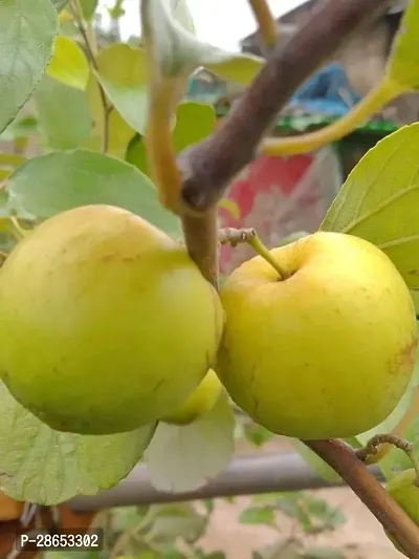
Work out how far point 30,60 is from the camera's viewpoint. -> 23.4cm
what depth is the fruit stem at 254,243 at -> 23.1cm
Which has more distance from the camera: the ber fruit at 197,402 or the thin stem at 335,127? -> the ber fruit
Judge whether the brown branch at 203,242 lies more than 9.2cm away from the camera. True or false? -> true
